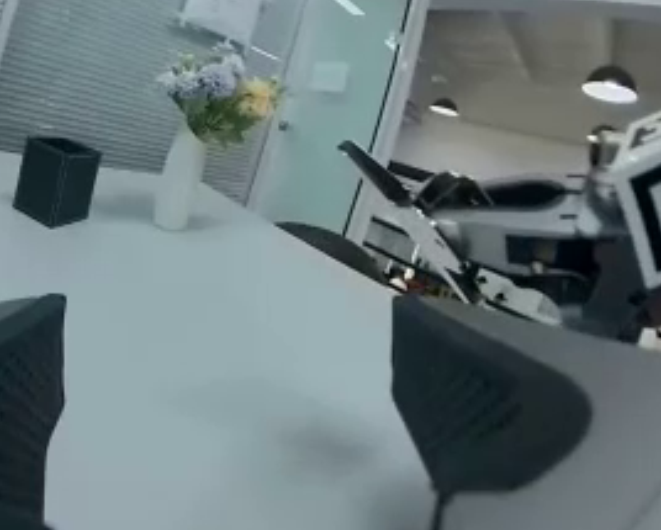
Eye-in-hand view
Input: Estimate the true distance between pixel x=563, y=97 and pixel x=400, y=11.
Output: 329.4 cm.
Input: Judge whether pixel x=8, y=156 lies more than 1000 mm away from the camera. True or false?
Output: False.
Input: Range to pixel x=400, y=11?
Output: 197.7 cm.
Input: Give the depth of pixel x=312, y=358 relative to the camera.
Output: 44.4 cm.
